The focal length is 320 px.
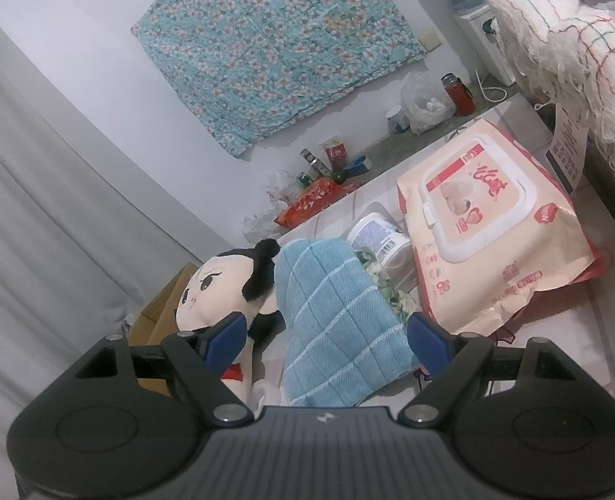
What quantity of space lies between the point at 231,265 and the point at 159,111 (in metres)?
1.529

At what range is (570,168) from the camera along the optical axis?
6.02 inches

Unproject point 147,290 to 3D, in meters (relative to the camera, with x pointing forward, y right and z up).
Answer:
(1.429, -0.775, -0.197)

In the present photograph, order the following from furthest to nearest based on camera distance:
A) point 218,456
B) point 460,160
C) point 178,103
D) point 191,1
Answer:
point 178,103
point 191,1
point 460,160
point 218,456

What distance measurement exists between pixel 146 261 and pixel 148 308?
89.2 cm

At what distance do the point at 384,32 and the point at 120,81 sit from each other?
1.367 metres

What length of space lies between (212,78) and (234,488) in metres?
1.846

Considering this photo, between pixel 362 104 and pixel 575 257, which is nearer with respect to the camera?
pixel 575 257

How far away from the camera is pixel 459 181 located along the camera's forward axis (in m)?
0.203

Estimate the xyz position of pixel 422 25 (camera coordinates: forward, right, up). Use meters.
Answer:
(1.112, 0.495, 0.992)

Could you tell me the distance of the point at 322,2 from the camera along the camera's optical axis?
3.762ft

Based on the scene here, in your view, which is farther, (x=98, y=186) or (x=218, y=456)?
(x=98, y=186)

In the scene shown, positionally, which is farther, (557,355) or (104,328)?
(104,328)

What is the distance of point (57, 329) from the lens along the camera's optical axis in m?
1.051

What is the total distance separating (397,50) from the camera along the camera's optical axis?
1231 mm

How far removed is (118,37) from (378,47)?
58.89 inches

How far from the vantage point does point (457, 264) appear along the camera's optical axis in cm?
17.2

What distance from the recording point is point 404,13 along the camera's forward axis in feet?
3.591

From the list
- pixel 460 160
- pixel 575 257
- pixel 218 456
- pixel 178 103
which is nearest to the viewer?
pixel 218 456

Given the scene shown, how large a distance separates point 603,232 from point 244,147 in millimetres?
1800

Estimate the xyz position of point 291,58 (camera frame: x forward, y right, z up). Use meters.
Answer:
(1.387, -0.090, 0.932)

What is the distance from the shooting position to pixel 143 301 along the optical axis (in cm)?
140.2

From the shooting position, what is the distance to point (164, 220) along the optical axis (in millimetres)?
1531
